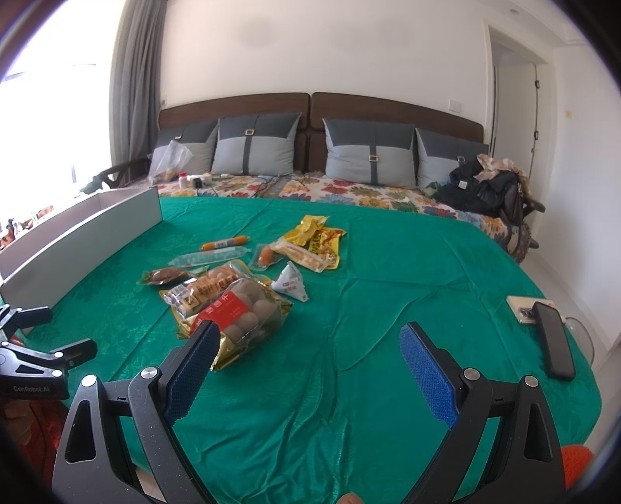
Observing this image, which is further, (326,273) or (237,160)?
(237,160)

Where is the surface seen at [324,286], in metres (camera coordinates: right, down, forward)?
(0.028, 0.046, 0.349)

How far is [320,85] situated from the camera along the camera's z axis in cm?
137.6

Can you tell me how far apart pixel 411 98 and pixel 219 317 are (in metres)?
1.842

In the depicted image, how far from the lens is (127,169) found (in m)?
1.444

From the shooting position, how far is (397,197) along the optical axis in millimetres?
1126

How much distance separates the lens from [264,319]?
0.767 feet

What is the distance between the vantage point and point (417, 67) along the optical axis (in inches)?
47.40

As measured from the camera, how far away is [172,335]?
0.247 m

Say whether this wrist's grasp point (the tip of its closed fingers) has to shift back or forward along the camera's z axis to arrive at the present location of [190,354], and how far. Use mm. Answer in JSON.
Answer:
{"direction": "back", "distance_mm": 49}

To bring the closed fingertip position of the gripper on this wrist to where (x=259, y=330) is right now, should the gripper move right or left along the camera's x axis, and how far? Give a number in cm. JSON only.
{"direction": "left", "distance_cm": 4.7}

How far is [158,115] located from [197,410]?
7.390 feet

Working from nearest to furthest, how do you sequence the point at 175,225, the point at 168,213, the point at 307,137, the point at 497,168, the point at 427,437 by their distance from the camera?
the point at 427,437 < the point at 175,225 < the point at 168,213 < the point at 497,168 < the point at 307,137

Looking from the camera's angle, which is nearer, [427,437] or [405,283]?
[427,437]

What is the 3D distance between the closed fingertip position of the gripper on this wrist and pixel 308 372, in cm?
12.3

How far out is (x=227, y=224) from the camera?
546 mm

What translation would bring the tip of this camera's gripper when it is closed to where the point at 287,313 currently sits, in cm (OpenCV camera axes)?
(-2.2, 3.2, 14.7)

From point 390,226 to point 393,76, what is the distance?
1.472 meters

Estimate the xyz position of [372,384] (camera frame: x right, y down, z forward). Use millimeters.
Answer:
(67, 130, 207)

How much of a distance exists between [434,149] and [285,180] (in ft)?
3.214

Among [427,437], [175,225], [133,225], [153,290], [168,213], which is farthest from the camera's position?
[168,213]

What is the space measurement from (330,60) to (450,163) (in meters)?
1.109

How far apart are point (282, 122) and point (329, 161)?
401 millimetres

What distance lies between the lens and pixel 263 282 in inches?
13.40

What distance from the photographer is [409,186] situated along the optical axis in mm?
1332

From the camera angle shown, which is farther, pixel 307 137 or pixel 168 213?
pixel 307 137

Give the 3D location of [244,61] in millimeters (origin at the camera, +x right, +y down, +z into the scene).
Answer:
(-465, -1497, 1331)
